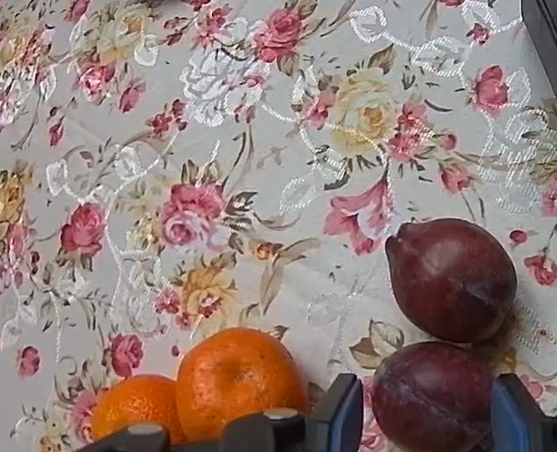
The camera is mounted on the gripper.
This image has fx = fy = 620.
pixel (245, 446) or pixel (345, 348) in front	Pixel (245, 446)
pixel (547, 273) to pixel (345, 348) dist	3 inches
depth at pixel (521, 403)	4 inches
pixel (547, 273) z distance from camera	7 inches
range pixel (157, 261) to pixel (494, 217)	5 inches
